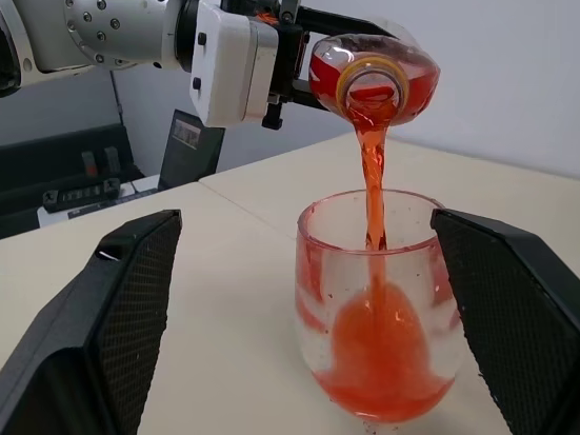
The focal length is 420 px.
Question: How far should the jaws open to grab the bottle? Report lengths in mm.
Answer: 60

Question: Depth to the bottle, please. Report lengths in mm.
Answer: 187

